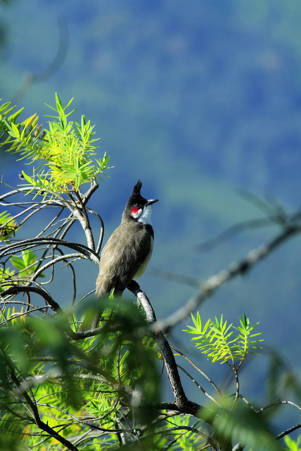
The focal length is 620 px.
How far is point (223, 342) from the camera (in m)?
0.50
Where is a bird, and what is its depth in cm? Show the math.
Position in the image: (125, 251)
Endpoints: (92, 328), (141, 182)
Size in pixels = sqrt((141 - 92)**2 + (328 - 182)**2) = 154 px
Actual size ~ 19.0 cm
Distance from the camera = focal length * actual size / size in pixels = 620 * 19.0 / 154 = 76.5 cm
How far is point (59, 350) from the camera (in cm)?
36.9
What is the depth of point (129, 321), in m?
0.38
